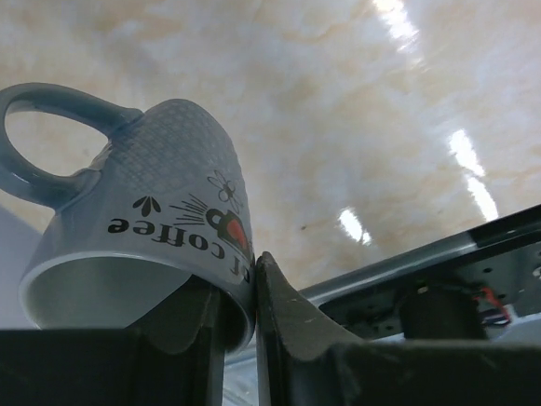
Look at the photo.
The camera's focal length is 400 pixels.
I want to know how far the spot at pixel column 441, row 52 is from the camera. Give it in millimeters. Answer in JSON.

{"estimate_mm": 229}

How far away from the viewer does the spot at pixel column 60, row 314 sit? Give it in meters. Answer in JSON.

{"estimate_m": 0.129}

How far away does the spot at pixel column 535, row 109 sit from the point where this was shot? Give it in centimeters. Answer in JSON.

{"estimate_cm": 25.1}

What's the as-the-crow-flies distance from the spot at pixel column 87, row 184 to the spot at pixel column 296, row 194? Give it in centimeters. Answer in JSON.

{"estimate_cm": 20.2}

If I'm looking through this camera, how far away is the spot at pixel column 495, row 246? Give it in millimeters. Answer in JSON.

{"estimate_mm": 328}

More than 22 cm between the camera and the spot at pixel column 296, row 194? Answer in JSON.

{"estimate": true}

